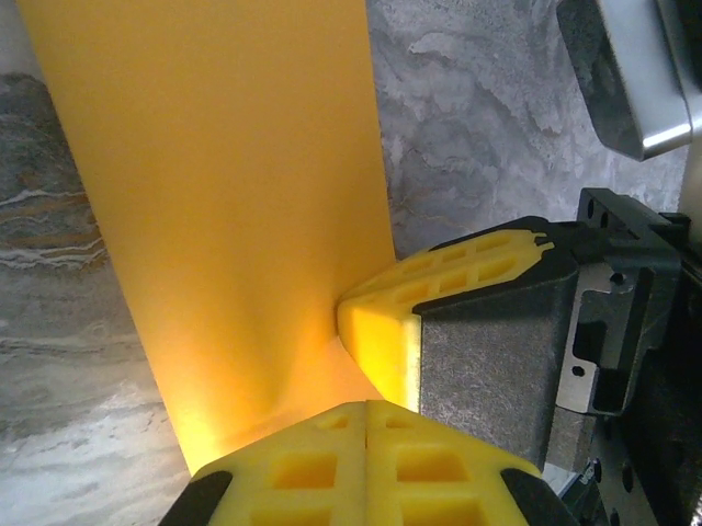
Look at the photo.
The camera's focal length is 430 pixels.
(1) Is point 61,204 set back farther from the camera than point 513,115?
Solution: Nope
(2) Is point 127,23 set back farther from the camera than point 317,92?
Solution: Nope
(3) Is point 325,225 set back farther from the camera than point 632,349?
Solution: Yep
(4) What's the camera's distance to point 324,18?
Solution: 0.113 metres
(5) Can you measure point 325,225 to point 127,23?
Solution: 0.067 metres
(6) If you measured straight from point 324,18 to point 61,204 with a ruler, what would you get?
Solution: 0.078 metres
